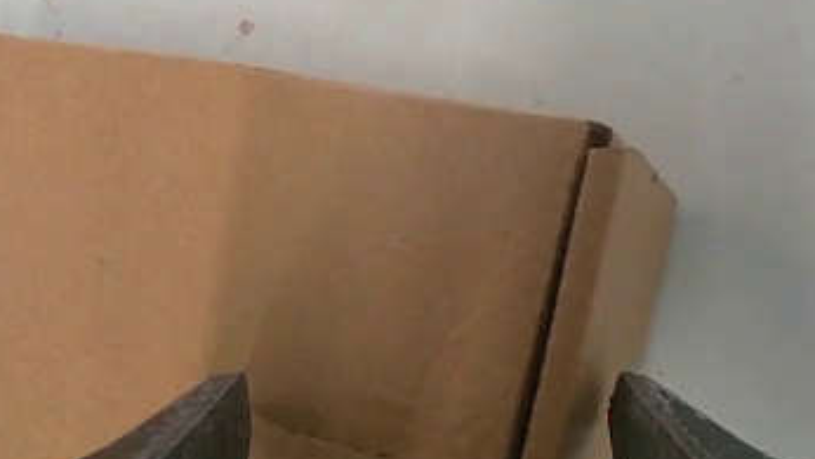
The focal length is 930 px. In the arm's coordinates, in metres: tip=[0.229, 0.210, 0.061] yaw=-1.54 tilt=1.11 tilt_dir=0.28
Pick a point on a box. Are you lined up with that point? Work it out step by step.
Box: pixel (64, 229)
Where the gripper would land if lowered straight down: (423, 388)
Error right in the picture ≈ -0.076 m
Error up in the picture ≈ 0.033 m
Picture right, in the arm's axes = (cos(yaw), sin(yaw)) = (cos(-1.54), sin(-1.54)) = (0.031, -1.000)
Picture up, in the arm's axes = (-sin(yaw), cos(yaw)) = (1.000, 0.031)
Move = error right × picture right + error up × picture up = -0.076 × (0.031, -1.000) + 0.033 × (1.000, 0.031) = (0.031, 0.077) m
Goal = tip + move = (0.229, 0.210) + (0.031, 0.077) = (0.260, 0.287) m
Distance to move = √(0.031² + 0.077²) = 0.083 m
Lined up (within 0.02 m)? 0.083 ≥ 0.02, so no
